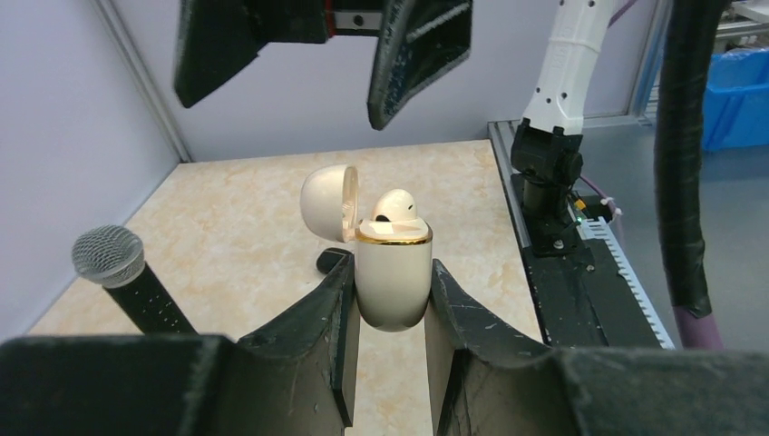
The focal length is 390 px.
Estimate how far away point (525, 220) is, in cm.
59.4
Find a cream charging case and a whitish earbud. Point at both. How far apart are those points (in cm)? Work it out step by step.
Cream charging case: at (394, 242), depth ≈ 10.2 cm
Whitish earbud: at (396, 206), depth ≈ 11.1 cm
Difference across the image ≈ 1.0 cm
Depth difference = 11.1 − 10.2 = 0.9 cm
Distance = √(difference across the image² + depth difference²) = √(1.0² + 0.9²) = 1.3 cm
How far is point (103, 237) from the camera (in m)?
0.325
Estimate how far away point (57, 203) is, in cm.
64.1
